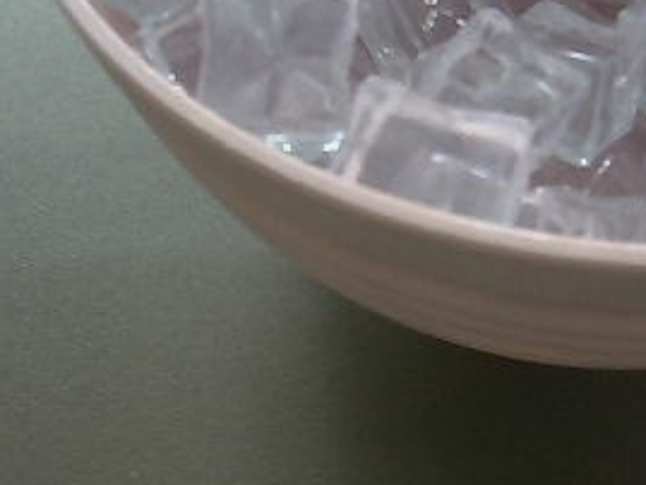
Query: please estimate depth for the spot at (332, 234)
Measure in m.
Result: 0.144
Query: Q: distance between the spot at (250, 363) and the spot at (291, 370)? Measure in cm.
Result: 0.9
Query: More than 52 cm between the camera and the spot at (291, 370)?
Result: no
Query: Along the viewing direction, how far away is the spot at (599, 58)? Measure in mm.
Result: 205
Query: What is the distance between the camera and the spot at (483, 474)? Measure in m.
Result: 0.214
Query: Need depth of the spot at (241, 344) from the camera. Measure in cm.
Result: 23.3
